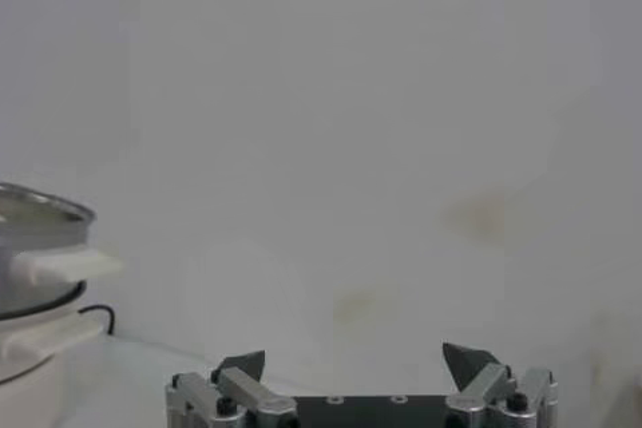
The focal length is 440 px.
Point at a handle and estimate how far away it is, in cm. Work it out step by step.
Pixel: (63, 265)
Endpoints: (12, 269), (117, 261)
Span in pixels = sqrt((117 - 12)^2 + (269 - 261)^2) = 105 px
Actual span: about 8.4 cm
Distance = focal length * actual span / span in pixels = 440 * 8.4 / 105 = 35.2 cm
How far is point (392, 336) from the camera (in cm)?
66.4
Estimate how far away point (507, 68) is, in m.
0.595
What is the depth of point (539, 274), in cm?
63.0
